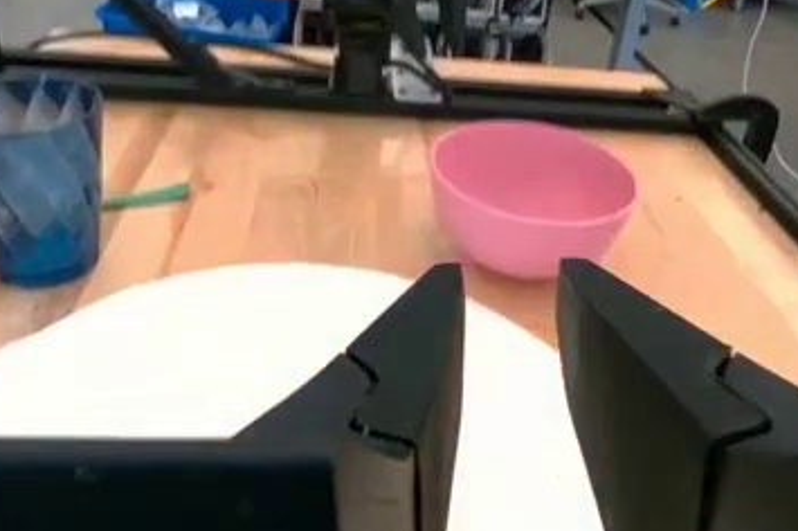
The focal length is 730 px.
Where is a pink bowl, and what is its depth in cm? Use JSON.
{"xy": [536, 192], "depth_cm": 57.5}
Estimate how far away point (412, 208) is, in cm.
58.8
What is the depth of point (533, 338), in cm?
45.6
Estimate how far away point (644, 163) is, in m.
0.707
